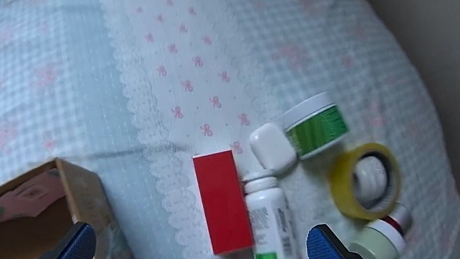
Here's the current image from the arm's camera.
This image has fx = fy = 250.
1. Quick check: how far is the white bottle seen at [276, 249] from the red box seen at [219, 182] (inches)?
3 inches
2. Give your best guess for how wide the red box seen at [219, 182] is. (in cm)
4 centimeters
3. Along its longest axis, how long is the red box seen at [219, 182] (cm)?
10 centimeters
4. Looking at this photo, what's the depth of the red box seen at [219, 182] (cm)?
24 centimeters
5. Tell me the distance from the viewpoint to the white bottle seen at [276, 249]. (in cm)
22 centimeters
